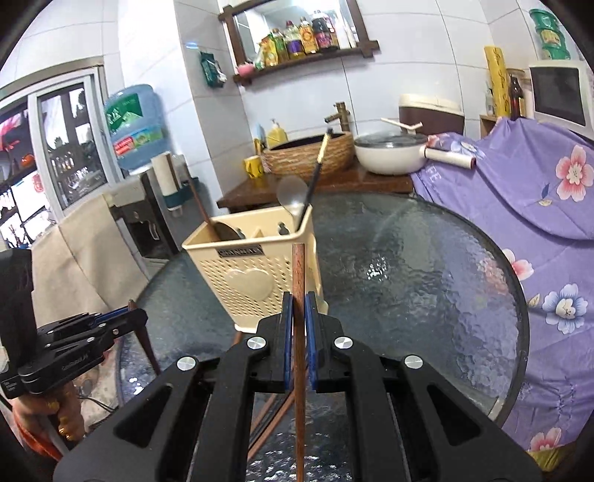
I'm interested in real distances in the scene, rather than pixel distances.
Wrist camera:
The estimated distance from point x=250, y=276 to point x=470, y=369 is 27.9cm.
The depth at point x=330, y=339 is 8.3cm.
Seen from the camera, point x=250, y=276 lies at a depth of 24.0cm.
